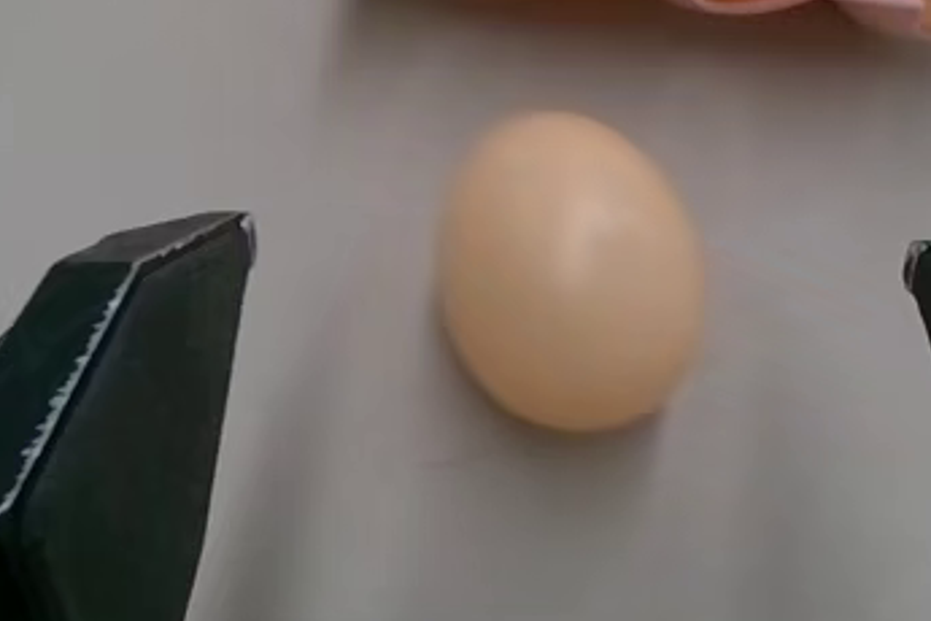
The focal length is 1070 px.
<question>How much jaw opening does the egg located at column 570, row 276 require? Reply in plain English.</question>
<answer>Side to side, the width of the egg located at column 570, row 276 is about 1.5 in.</answer>
